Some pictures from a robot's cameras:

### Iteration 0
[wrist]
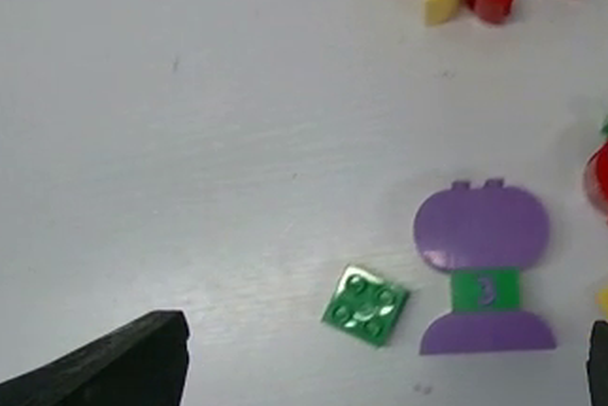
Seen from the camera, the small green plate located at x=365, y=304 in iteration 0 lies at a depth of 0.357 metres.

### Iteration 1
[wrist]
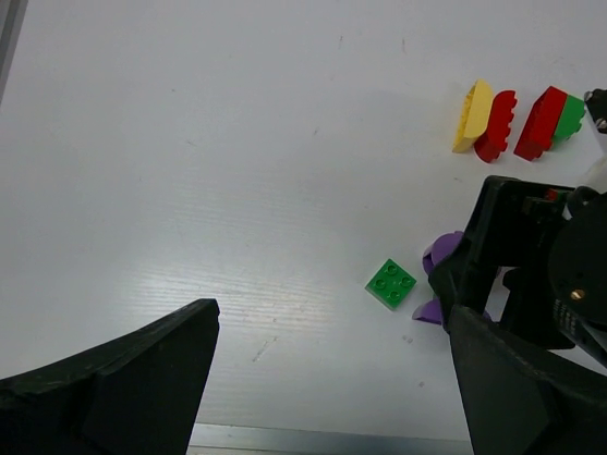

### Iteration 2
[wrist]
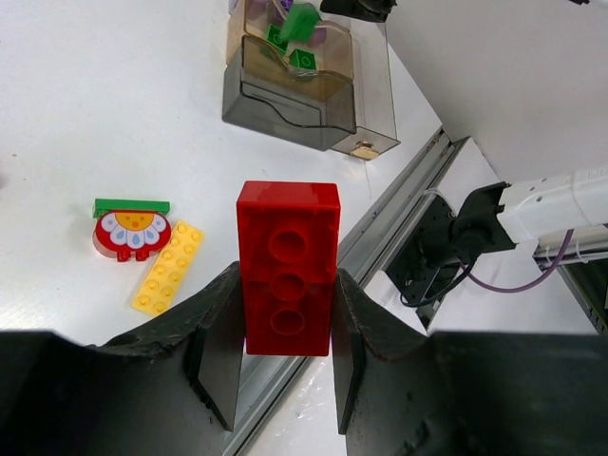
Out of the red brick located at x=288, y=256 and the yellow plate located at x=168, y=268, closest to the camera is the red brick.
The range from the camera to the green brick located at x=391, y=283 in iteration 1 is 0.368 metres.
